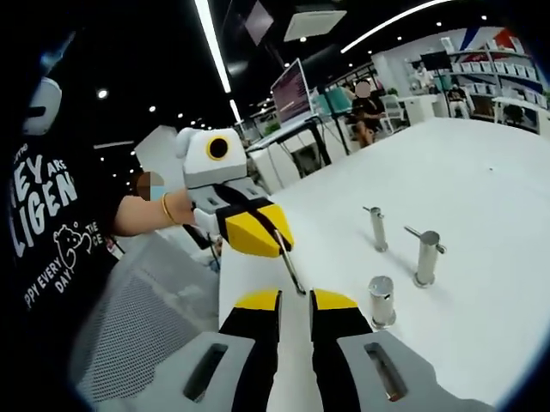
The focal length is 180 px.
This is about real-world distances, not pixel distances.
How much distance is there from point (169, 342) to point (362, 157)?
675 millimetres

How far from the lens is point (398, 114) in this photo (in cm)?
271.7

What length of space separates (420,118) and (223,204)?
363.9 cm

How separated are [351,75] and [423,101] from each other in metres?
3.317

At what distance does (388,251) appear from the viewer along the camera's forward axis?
21.0 cm

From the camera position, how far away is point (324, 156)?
2.862 ft

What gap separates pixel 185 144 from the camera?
18.3 cm

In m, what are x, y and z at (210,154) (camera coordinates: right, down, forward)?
(-0.084, -0.060, 0.182)

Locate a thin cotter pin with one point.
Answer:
(289, 262)

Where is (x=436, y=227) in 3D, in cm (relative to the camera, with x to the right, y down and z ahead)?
(21.3, 2.6, 19.2)

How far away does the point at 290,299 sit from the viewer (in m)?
0.216

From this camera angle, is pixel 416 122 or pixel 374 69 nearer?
pixel 416 122

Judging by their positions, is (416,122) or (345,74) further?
(345,74)

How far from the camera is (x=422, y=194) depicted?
266 millimetres

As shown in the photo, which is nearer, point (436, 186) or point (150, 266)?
point (150, 266)

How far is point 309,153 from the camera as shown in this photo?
7.800 feet

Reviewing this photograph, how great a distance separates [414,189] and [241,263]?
370 millimetres

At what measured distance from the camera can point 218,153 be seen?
0.188 metres
